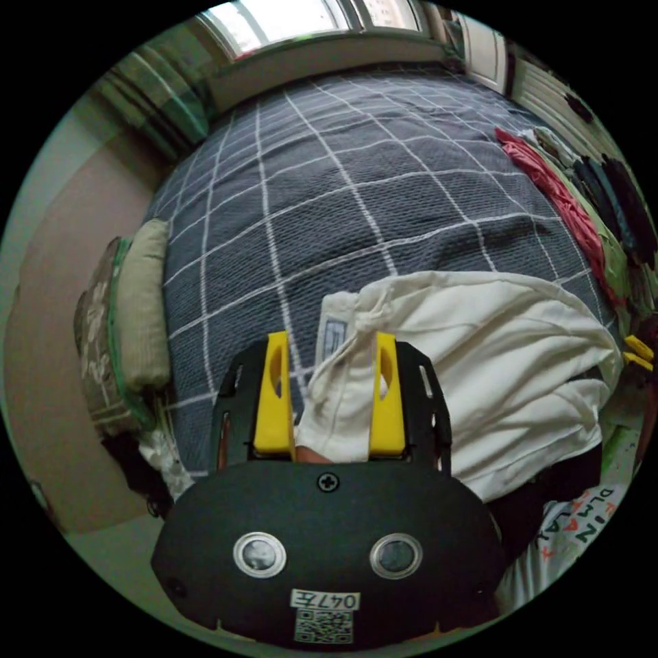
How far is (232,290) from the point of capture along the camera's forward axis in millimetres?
348

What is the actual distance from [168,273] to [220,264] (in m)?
0.216

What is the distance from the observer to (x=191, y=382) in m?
0.337

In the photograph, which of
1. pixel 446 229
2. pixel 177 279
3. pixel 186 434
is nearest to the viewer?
pixel 446 229

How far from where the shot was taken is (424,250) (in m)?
0.275

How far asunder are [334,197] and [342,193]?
1.7 centimetres

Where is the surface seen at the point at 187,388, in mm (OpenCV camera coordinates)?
(-311, 118, 339)

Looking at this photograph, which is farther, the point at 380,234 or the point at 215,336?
the point at 215,336

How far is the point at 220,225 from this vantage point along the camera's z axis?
0.392 m

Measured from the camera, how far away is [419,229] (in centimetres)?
28.3

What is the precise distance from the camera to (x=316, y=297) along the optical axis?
0.998ft

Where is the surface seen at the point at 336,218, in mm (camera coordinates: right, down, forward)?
(11, -208, 314)

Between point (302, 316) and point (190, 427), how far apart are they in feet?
1.135

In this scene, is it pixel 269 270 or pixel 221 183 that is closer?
pixel 269 270

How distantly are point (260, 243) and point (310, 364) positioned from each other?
259mm

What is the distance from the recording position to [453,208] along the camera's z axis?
0.281m

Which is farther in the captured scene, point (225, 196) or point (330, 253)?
point (225, 196)

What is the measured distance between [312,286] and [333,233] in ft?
0.333

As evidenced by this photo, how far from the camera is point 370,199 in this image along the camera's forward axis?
312 millimetres

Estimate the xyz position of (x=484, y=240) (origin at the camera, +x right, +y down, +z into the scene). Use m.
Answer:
(0.276, -0.166, 0.256)

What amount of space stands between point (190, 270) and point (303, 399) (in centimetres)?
41.2

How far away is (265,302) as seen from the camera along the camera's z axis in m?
0.323

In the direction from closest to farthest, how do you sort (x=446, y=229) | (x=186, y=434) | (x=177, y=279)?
(x=446, y=229) → (x=186, y=434) → (x=177, y=279)
